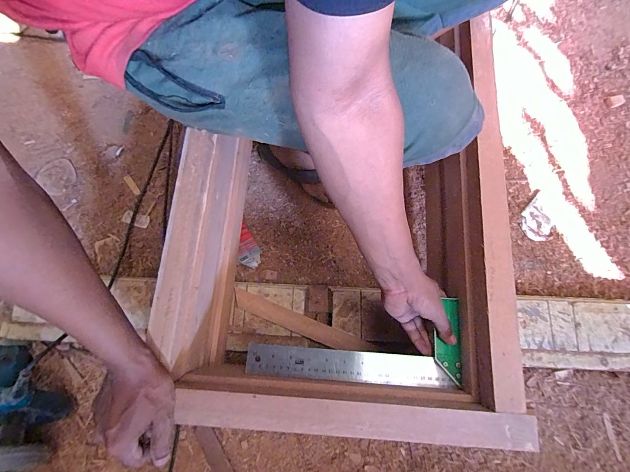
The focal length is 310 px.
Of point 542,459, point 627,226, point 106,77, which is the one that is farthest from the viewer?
point 627,226

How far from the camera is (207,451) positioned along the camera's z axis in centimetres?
59.4

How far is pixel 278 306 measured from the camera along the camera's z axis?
0.618m

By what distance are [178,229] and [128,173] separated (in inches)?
17.85

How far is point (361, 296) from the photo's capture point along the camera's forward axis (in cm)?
62.5

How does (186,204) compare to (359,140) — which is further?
(186,204)

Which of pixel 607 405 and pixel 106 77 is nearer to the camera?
pixel 106 77

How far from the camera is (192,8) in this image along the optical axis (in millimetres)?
325

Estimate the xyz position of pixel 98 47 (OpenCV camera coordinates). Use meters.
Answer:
(-0.252, -0.219, 0.358)

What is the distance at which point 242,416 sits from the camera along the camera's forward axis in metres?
0.365

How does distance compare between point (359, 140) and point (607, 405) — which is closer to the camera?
point (359, 140)

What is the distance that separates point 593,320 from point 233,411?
0.708m

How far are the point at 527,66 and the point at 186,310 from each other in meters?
1.062

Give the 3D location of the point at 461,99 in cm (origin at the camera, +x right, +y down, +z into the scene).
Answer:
(14.6, -13.6, 30.6)

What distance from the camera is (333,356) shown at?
440 millimetres

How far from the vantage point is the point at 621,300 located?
25.73 inches

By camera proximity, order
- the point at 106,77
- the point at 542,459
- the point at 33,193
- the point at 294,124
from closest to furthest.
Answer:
the point at 33,193 → the point at 294,124 → the point at 106,77 → the point at 542,459

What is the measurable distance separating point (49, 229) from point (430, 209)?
0.571m

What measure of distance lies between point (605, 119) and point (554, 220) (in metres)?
0.356

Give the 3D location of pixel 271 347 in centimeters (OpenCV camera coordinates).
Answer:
(-6.3, 16.1, 44.6)

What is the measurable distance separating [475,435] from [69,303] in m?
0.455

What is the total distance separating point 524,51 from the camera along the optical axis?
0.878 metres

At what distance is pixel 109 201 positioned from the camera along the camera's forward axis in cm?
73.5
